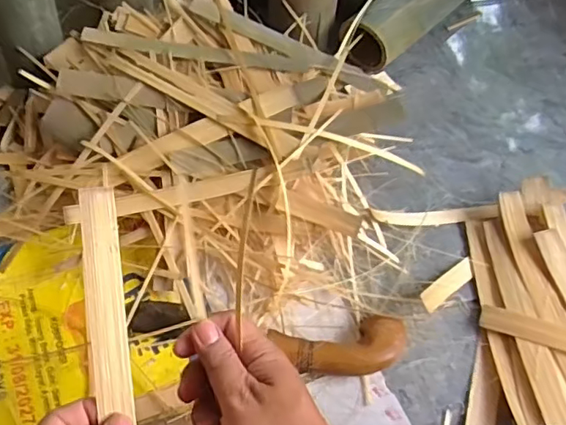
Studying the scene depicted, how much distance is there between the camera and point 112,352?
1.191 feet

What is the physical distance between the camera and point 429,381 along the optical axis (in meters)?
0.59

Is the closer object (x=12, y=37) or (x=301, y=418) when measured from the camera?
(x=301, y=418)

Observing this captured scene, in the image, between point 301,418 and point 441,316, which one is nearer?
point 301,418

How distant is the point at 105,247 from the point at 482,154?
55.5 cm

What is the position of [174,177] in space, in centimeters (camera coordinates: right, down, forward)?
(-12.3, -3.9, 62.3)

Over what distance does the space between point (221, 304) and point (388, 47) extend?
1.409 feet

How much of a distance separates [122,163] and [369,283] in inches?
12.17

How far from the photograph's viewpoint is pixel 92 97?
64.8 cm

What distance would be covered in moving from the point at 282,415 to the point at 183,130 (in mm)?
388

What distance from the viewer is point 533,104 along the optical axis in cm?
81.7

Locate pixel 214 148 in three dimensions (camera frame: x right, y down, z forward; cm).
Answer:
(-7.8, -7.3, 63.0)

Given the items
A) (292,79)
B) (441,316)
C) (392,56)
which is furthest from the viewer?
(392,56)

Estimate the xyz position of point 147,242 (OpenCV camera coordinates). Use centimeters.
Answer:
(-15.2, 3.4, 61.3)

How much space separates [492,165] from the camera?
75.6cm

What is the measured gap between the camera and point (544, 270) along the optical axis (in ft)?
2.11

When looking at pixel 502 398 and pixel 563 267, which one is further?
pixel 563 267

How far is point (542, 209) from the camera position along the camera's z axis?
672 mm

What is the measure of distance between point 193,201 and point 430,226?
0.29 metres

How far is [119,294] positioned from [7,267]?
0.32m

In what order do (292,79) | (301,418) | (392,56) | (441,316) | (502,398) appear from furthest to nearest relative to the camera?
(392,56) > (292,79) > (441,316) > (502,398) > (301,418)

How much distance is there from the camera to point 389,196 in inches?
27.88

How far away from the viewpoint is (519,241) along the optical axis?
2.169 ft
